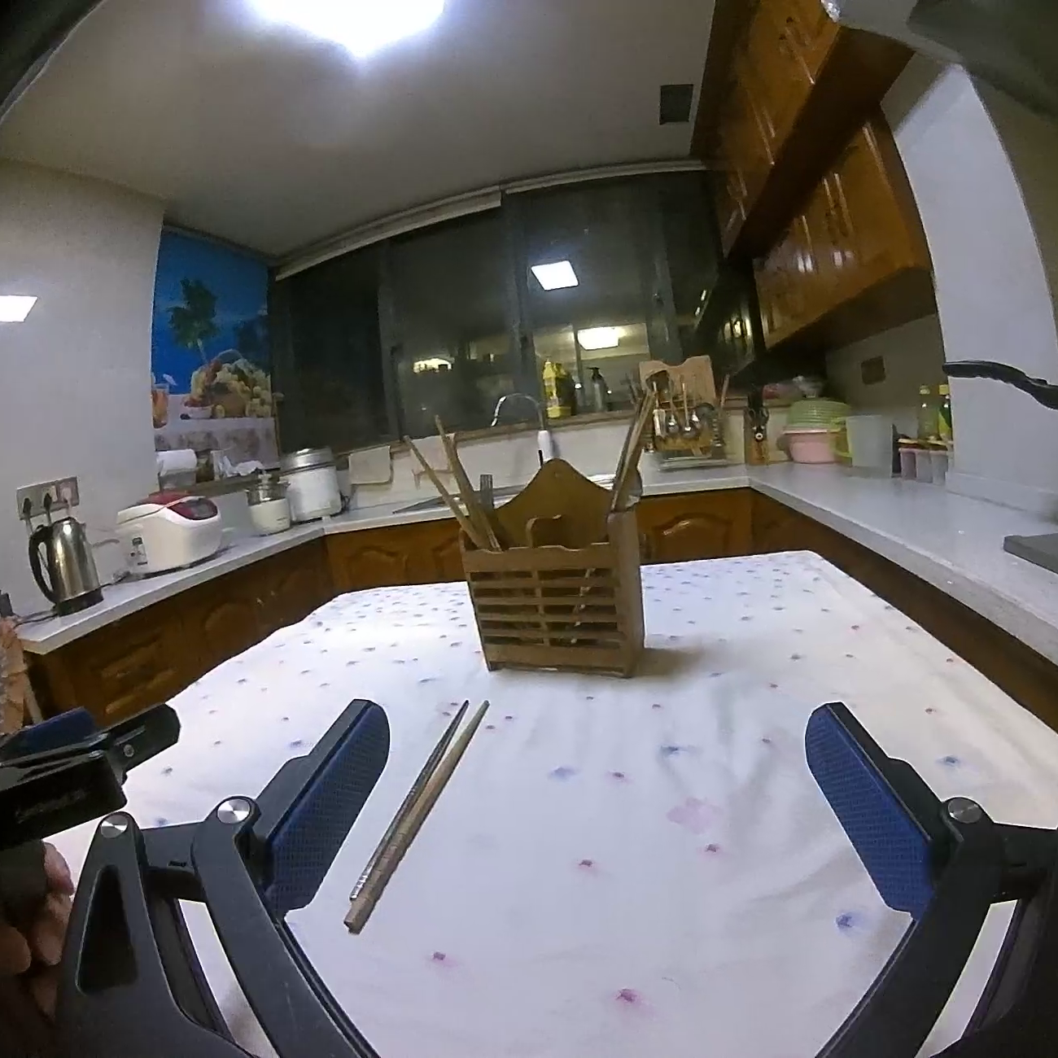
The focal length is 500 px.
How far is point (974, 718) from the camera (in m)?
0.246
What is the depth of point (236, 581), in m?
1.126
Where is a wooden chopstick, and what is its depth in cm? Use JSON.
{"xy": [400, 842], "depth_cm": 23.1}
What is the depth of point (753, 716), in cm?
31.9
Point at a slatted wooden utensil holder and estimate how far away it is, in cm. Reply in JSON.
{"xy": [558, 601], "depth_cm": 41.5}
